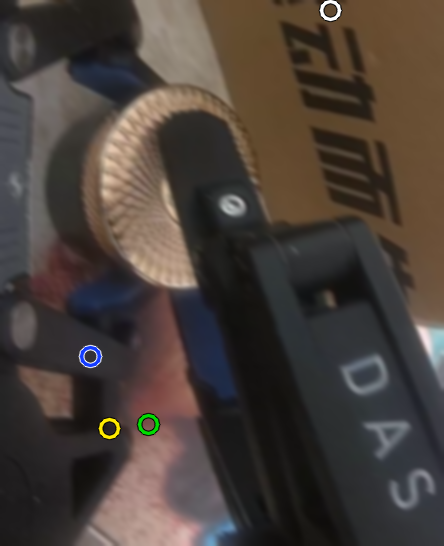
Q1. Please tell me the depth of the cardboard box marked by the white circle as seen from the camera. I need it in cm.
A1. 12.9 centimeters.

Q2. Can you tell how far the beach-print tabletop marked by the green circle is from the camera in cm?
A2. 18.0 centimeters.

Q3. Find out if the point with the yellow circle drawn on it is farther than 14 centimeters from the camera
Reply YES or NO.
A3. NO.

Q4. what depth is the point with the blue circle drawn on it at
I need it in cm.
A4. 8.8 centimeters.

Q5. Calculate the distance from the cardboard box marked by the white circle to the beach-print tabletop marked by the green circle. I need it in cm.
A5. 16.4 centimeters.

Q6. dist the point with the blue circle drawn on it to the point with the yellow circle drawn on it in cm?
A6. 1.8 centimeters.

